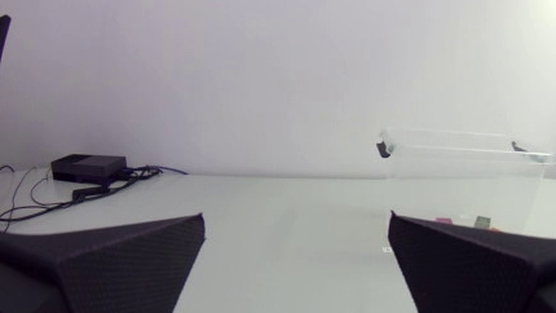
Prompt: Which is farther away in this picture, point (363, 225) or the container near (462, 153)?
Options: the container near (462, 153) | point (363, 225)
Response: point (363, 225)

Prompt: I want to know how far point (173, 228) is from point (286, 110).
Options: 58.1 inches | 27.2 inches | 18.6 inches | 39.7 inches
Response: 27.2 inches

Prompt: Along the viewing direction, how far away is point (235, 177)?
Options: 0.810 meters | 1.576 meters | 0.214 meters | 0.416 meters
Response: 0.810 meters

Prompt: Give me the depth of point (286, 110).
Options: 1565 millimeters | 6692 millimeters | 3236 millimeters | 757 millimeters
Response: 757 millimeters

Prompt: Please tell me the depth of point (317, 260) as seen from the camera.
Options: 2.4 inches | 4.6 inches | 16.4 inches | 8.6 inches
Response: 16.4 inches

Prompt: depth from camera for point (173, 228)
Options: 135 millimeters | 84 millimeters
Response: 84 millimeters

